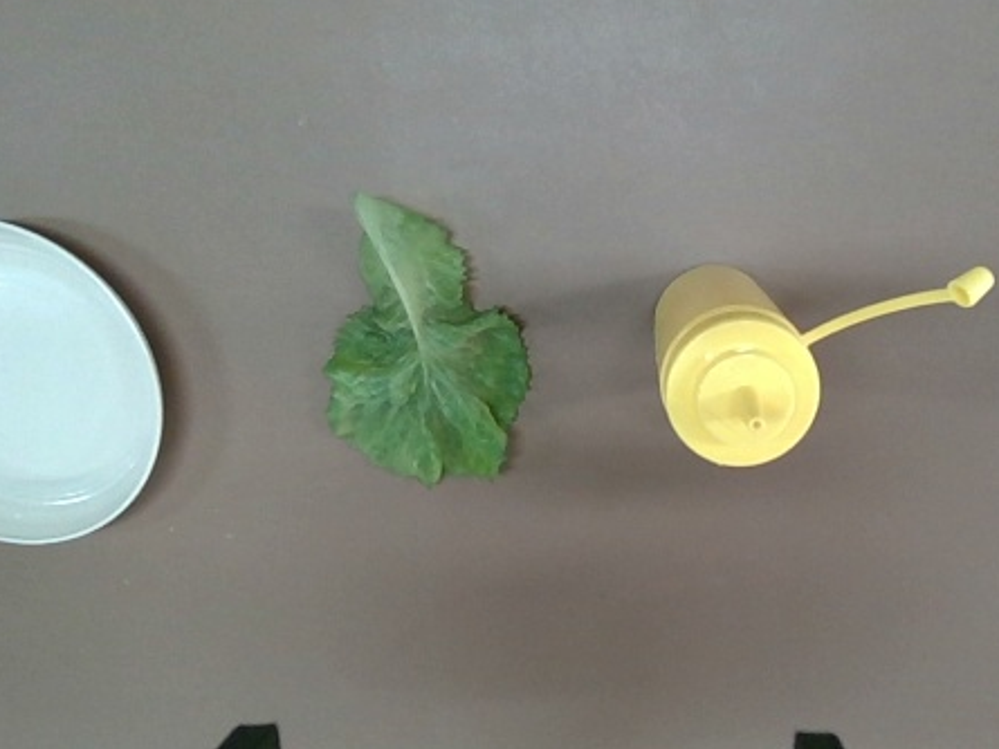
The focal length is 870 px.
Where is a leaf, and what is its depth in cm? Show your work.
Location: (429, 373)
Opposite edges: (409, 474), (451, 245)
Apparent span = √((451 - 409)² + (474 - 245)²) = 233 px
True span ≈ 14.0 cm
Depth = focal length · true span / apparent span = 870 · 14.0 / 233 = 52.3 cm
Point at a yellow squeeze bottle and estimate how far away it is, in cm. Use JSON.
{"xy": [739, 380], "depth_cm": 33.3}
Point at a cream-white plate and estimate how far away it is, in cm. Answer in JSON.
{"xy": [21, 395], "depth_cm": 52.7}
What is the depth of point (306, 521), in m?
0.55
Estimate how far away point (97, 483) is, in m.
0.54
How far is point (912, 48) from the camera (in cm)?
44.9
